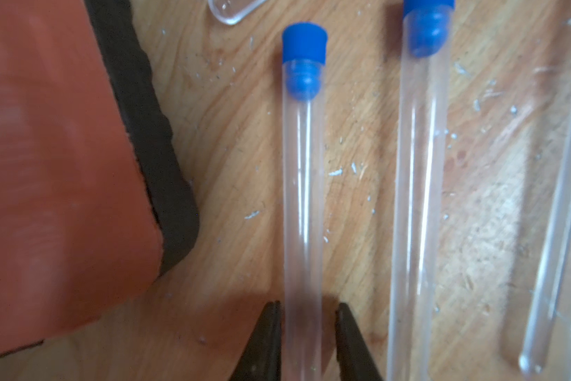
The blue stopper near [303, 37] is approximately 1.5 cm in width.
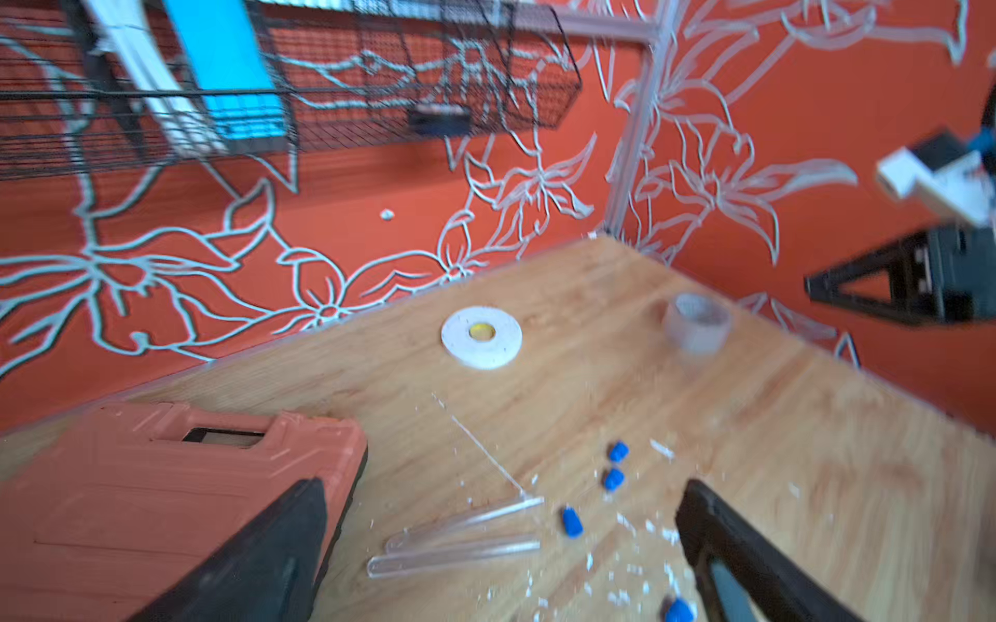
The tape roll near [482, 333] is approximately 12.0 cm in width.
